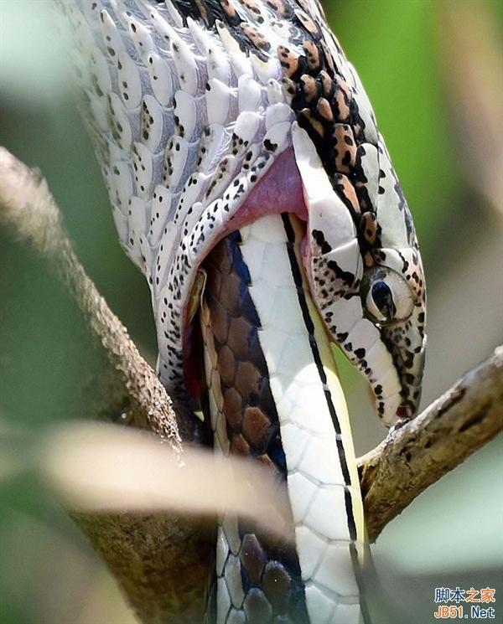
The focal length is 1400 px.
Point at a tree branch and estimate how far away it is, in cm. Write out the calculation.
Position in the image: (432, 443)
Endpoints: (365, 510), (502, 373)
Apparent span = √((502 - 365)² + (510 - 373)²) = 194 px
Physical span ≈ 2.1 cm
Depth = focal length × physical span / apparent span = 1400 × 2.1 / 194 = 15.2 cm
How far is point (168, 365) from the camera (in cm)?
18.2
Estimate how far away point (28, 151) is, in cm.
14.6
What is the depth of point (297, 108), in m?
0.17
